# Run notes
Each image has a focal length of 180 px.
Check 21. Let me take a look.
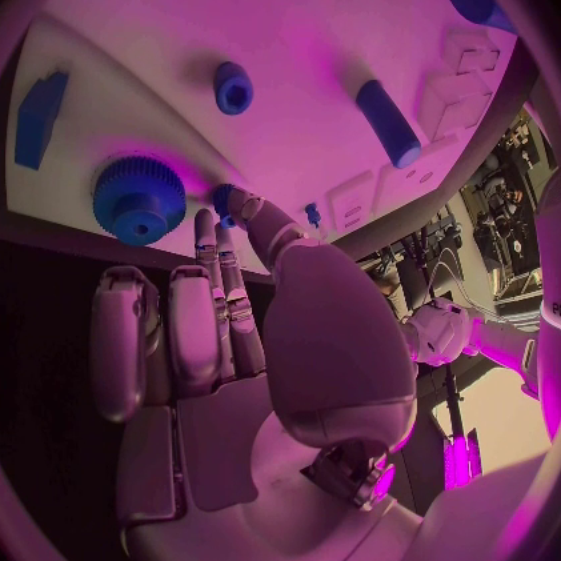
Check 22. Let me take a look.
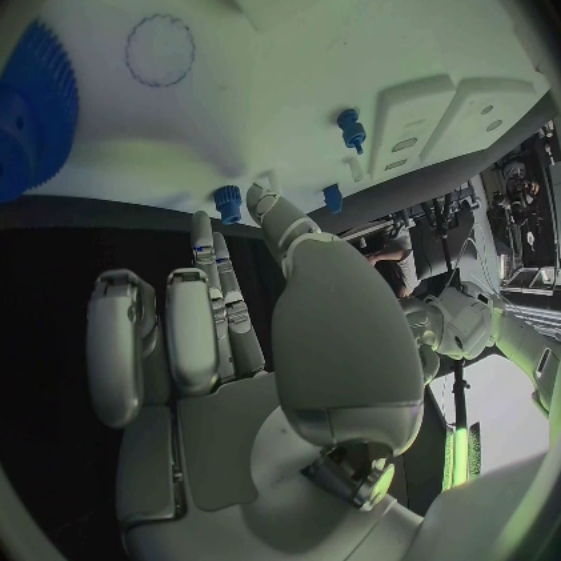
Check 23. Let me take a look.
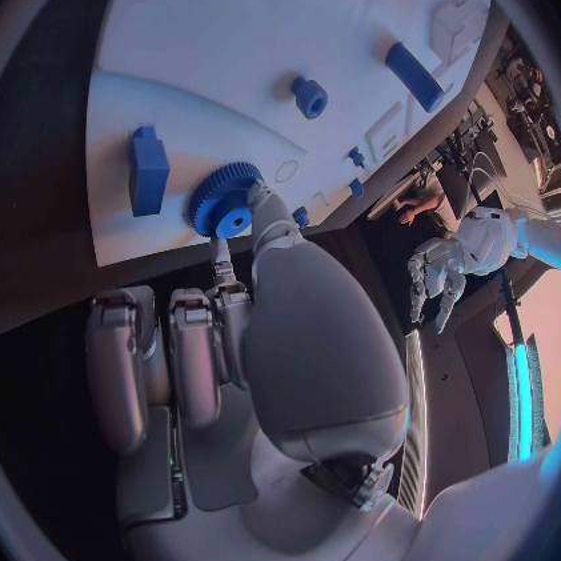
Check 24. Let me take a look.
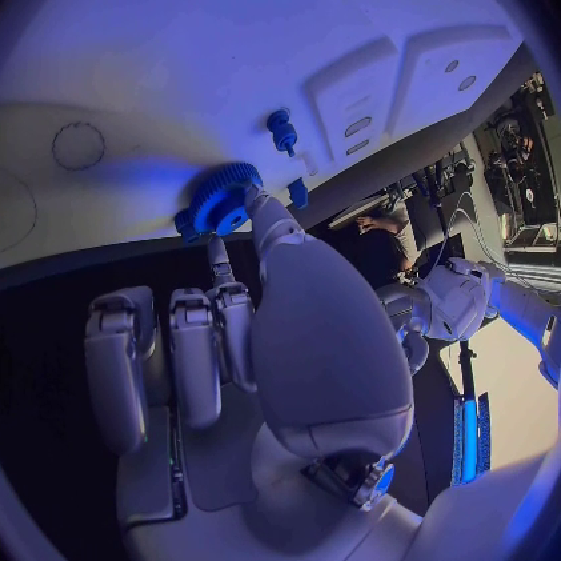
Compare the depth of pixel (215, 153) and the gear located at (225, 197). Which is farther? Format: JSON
{"result": "gear located at (225, 197)"}

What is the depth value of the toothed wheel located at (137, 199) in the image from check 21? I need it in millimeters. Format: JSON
{"result_mm": 76}

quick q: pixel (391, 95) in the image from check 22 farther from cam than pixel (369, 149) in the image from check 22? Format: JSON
{"result": false}

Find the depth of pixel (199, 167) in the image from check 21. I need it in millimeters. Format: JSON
{"result_mm": 95}

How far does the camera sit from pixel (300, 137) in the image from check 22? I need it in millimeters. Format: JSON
{"result_mm": 101}

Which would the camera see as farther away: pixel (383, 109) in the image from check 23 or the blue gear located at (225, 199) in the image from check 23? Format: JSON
{"result": "pixel (383, 109) in the image from check 23"}

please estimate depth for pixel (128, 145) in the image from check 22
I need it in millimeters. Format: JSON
{"result_mm": 55}

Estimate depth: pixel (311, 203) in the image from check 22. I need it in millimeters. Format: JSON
{"result_mm": 230}

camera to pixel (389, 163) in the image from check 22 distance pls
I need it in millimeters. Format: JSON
{"result_mm": 147}

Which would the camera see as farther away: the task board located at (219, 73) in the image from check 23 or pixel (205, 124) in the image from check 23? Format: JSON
{"result": "pixel (205, 124) in the image from check 23"}

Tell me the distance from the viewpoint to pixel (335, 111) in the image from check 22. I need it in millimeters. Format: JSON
{"result_mm": 84}

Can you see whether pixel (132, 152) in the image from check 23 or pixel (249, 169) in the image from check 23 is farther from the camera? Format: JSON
{"result": "pixel (249, 169) in the image from check 23"}

